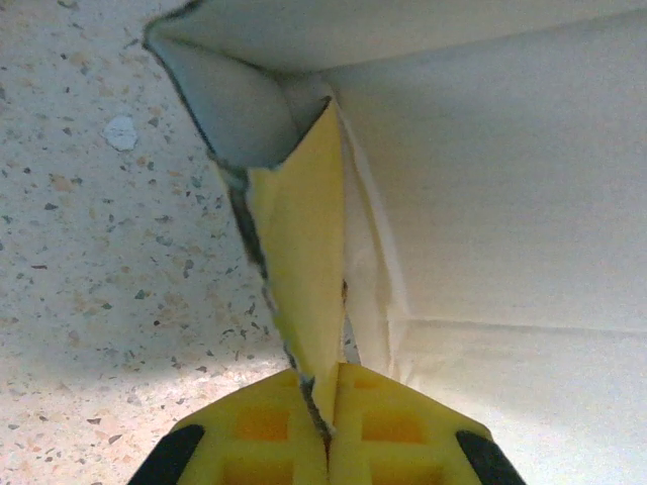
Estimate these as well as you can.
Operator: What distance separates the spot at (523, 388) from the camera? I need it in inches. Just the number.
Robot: 4.7
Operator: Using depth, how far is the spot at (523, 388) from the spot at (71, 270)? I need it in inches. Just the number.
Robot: 5.1
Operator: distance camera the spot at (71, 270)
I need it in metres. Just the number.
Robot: 0.097
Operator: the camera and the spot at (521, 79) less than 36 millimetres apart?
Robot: No
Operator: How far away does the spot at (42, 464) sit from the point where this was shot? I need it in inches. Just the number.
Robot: 4.1
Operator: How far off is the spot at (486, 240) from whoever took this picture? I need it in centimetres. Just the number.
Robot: 10.3
